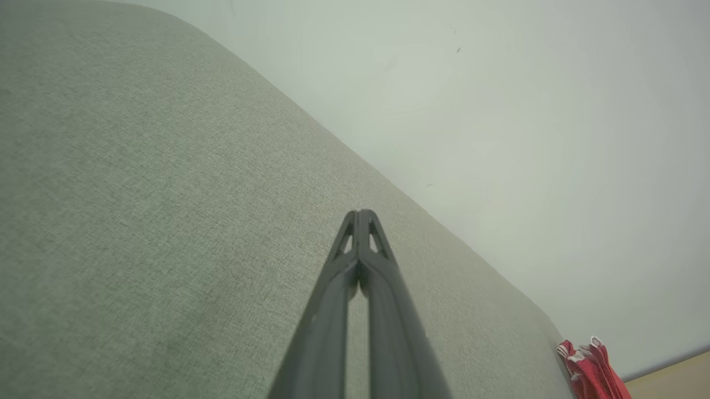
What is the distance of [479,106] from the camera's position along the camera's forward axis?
587 millimetres

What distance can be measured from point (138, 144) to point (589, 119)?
0.80 metres

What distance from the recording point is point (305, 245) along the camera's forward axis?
0.762ft

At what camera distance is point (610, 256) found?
30.06 inches

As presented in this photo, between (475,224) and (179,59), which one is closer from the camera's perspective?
(179,59)

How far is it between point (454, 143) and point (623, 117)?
37.7cm

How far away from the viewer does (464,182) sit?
68.0cm

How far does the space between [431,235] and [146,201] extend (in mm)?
367

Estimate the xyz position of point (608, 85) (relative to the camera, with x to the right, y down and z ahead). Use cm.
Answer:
(53.6, -26.9, 54.8)

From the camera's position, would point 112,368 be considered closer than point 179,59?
Yes

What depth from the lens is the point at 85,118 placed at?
176 mm

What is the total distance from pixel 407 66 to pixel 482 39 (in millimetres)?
152

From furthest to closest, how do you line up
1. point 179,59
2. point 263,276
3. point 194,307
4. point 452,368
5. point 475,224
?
point 475,224 > point 179,59 > point 452,368 > point 263,276 > point 194,307

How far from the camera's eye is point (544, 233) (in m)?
0.74

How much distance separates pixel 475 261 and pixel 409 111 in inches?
13.76

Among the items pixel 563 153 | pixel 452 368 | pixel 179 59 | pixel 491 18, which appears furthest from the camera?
pixel 563 153

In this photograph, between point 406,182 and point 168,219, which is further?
point 406,182

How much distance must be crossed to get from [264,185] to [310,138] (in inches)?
5.89

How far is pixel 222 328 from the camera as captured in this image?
6.16 inches

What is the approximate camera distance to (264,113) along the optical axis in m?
0.33

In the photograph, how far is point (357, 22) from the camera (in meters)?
0.52

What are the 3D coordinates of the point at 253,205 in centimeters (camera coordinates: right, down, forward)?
(-8.5, -0.4, 22.2)

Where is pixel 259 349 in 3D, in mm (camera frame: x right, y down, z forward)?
(-59, 85, 163)
